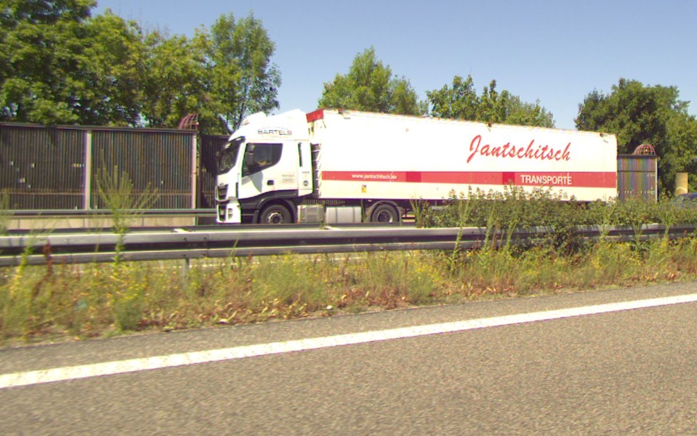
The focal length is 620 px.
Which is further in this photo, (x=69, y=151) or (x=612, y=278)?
(x=69, y=151)

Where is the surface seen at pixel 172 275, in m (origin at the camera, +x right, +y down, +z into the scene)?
(-1.78, 0.56, 6.75)

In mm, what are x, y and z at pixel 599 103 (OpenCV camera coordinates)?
(18658, -8149, 43740)

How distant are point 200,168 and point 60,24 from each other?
7945 millimetres

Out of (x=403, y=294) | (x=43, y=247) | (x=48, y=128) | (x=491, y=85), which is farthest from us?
(x=491, y=85)

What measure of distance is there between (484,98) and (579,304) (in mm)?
32347

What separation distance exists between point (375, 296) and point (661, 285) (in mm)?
4091

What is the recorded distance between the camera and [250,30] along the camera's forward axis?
31687 millimetres

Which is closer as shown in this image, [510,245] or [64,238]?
[64,238]

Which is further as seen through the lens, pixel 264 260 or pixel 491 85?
pixel 491 85

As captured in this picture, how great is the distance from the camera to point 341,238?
8.35 m

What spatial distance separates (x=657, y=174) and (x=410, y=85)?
22202mm

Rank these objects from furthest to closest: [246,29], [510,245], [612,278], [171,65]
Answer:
[246,29]
[171,65]
[510,245]
[612,278]

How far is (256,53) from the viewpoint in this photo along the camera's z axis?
30.9m

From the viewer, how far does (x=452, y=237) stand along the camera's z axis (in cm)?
895

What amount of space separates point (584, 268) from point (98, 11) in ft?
95.3

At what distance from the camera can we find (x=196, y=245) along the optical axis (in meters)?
7.66

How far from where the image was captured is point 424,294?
740 centimetres

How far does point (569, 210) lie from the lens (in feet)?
32.3

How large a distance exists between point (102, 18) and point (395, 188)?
49.7 ft

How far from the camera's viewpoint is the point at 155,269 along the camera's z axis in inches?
293

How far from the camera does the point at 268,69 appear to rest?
109ft

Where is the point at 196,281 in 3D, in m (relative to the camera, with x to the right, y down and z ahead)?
(-1.72, 0.69, 7.51)
